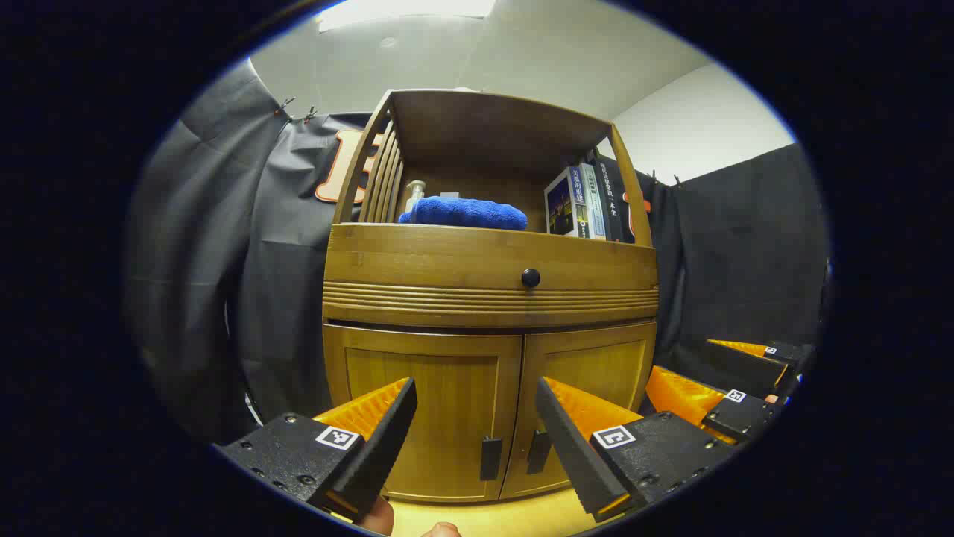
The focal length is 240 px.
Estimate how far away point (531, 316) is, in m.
0.289
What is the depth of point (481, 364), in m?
0.281
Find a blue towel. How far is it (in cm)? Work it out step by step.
Position in the image: (463, 212)
Opposite edges: (412, 209), (525, 216)
Apparent span = sqrt((525 - 412)^2 + (216 - 209)^2) = 113 px
True span: about 16.7 cm
Depth = focal length * true span / apparent span = 240 * 16.7 / 113 = 35.5 cm
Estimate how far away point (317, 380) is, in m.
0.497
